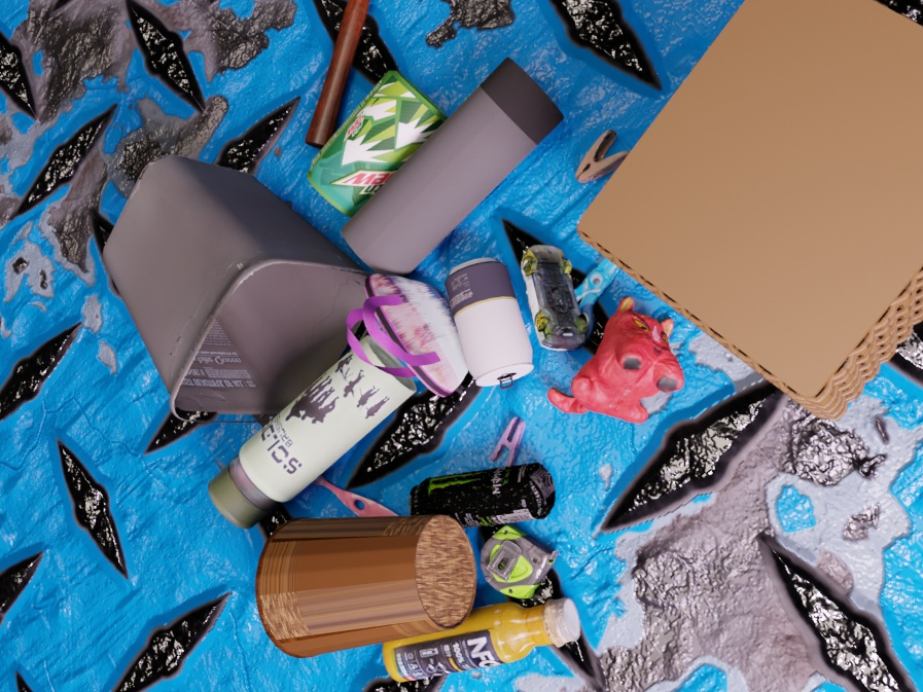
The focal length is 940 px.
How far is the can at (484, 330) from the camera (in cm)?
91.7
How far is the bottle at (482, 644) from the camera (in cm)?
87.9
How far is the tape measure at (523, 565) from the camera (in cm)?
88.7
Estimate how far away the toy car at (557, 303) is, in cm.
89.8
